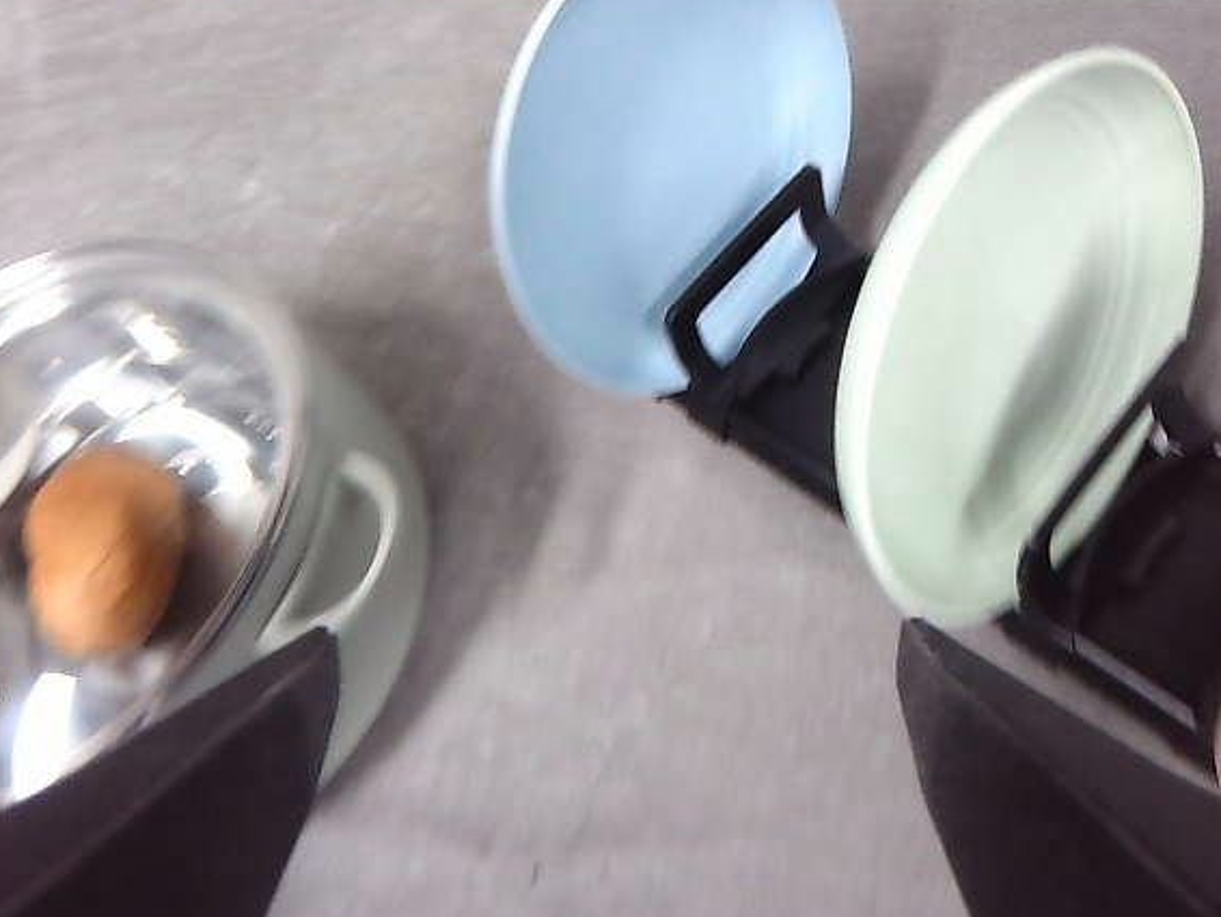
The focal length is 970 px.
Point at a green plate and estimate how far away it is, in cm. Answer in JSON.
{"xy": [1027, 290], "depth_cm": 36.3}
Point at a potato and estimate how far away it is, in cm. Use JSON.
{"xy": [108, 516], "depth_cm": 40.8}
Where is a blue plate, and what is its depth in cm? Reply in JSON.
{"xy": [678, 80], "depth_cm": 42.5}
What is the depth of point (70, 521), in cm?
40.6
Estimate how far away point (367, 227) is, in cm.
60.7
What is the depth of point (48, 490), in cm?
41.7
